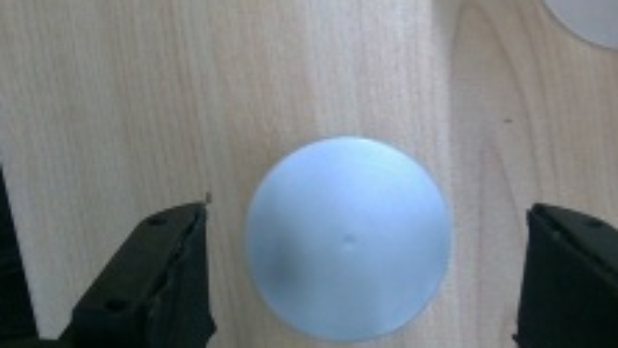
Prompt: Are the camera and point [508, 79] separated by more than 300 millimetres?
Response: no

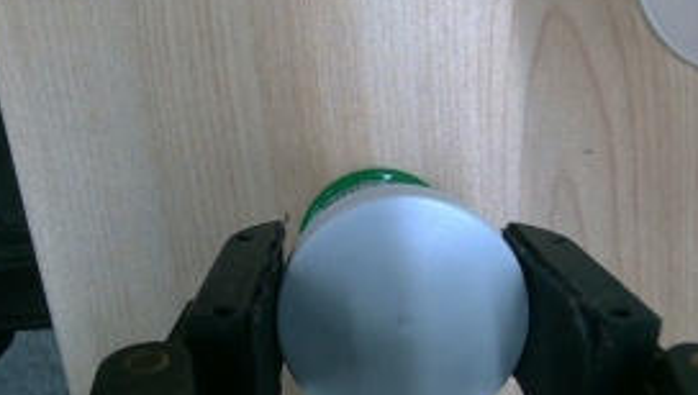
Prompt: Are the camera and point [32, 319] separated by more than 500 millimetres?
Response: no

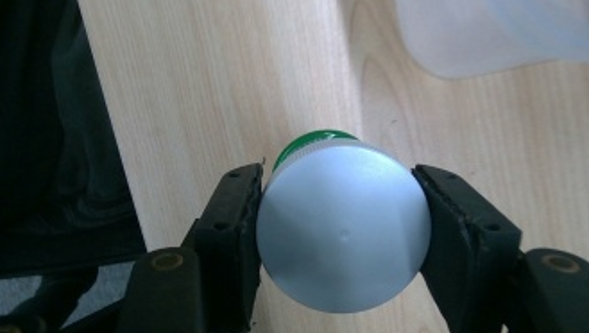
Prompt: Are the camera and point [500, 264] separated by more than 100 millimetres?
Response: no

